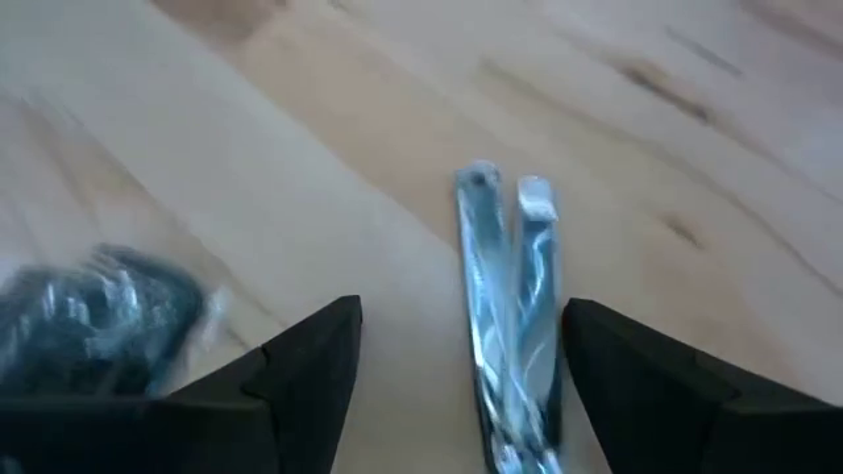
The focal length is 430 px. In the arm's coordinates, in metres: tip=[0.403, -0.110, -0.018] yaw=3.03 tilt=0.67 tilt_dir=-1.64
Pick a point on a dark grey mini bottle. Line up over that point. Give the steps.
Dark grey mini bottle: at (92, 316)
Going straight down, the gripper lands at: (464, 311)
Offset right in the picture ≈ -0.088 m
Offset up in the picture ≈ -0.003 m
Picture right, in the arm's axes = (cos(yaw), sin(yaw)) = (cos(3.03), sin(3.03)) = (-0.994, 0.111)
Picture up, in the arm's axes = (-sin(yaw), cos(yaw)) = (-0.111, -0.994)
Move = offset right · picture right + offset up · picture up = -0.088 · (-0.994, 0.111) + (-0.003) · (-0.111, -0.994) = (0.088, -0.007) m
Goal = tip + move = (0.403, -0.110) + (0.088, -0.007) = (0.491, -0.117) m
Distance to move = √(0.088² + (-0.007)²) = 0.088 m
Lined up before the move (within 0.02 m)? 0.088 ≥ 0.02, so no
